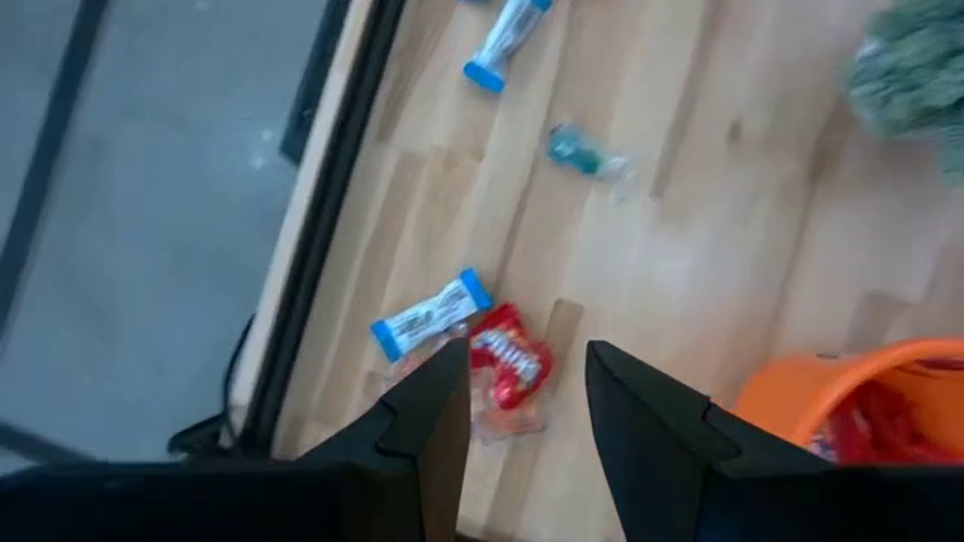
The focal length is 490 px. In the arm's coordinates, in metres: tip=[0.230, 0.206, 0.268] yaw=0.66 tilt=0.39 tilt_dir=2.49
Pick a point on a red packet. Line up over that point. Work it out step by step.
Red packet: at (509, 366)
Spot straight below the gripper: (538, 311)
Gap right in the picture ≈ -0.020 m
Gap up in the picture ≈ -0.039 m
Picture right, in the arm's axes = (cos(yaw), sin(yaw)) = (cos(0.66), sin(0.66)) = (0.790, 0.613)
Picture up, in the arm's axes = (-sin(yaw), cos(yaw)) = (-0.613, 0.790)
Move = gap right × picture right + gap up × picture up = -0.020 × (0.790, 0.613) + (-0.039) × (-0.613, 0.790) = (0.008, -0.043) m
Target = tip + move = (0.230, 0.206) + (0.008, -0.043) = (0.238, 0.163) m
Length of the move = √(0.008² + (-0.043)²) = 0.044 m
Lined up before moving (within 0.02 m)? 0.044 ≥ 0.02, so no
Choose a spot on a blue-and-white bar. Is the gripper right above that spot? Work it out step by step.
Blue-and-white bar: at (430, 315)
Spot straight below the gripper: (538, 311)
Gap right in the picture ≈ -0.082 m
Gap up in the picture ≈ -0.002 m
Picture right, in the arm's axes = (cos(yaw), sin(yaw)) = (cos(0.66), sin(0.66)) = (0.790, 0.613)
Picture up, in the arm's axes = (-sin(yaw), cos(yaw)) = (-0.613, 0.790)
Move = gap right × picture right + gap up × picture up = -0.082 × (0.790, 0.613) + (-0.002) × (-0.613, 0.790) = (-0.064, -0.052) m
Target = tip + move = (0.230, 0.206) + (-0.064, -0.052) = (0.166, 0.154) m
Length of the move = √((-0.064)² + (-0.052)²) = 0.082 m
Lined up (within 0.02 m)? 0.082 ≥ 0.02, so no
